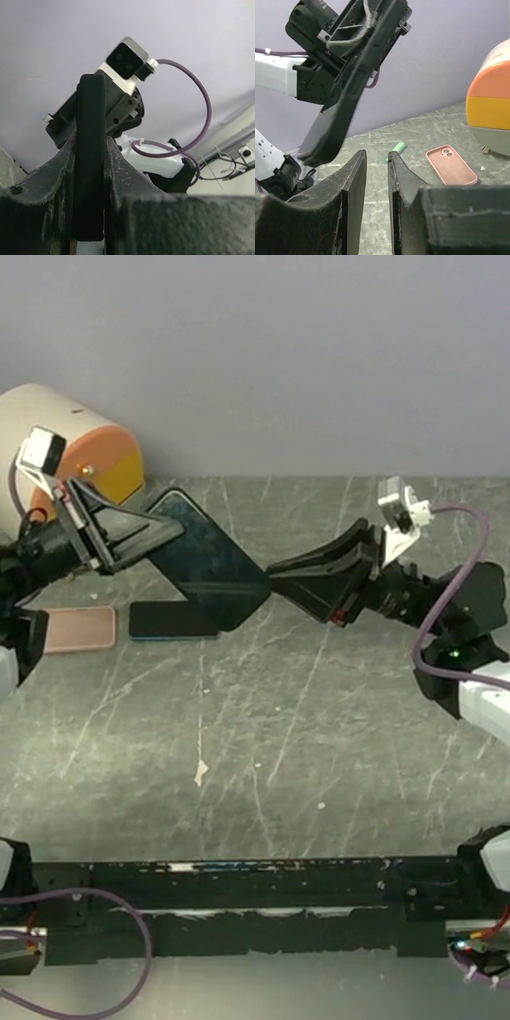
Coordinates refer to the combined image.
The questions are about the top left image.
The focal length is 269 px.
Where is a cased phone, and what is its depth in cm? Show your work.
Location: (89, 113)
Opposite edges: (74, 157), (105, 157)
Size in pixels = 105 - 74 = 31 px
Physical size ≈ 1.2 cm
Distance = focal length × physical size / size in pixels = 269 × 1.2 / 31 = 10.4 cm
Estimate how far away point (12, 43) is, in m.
0.766
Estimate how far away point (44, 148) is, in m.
0.885
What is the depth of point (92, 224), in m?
0.098
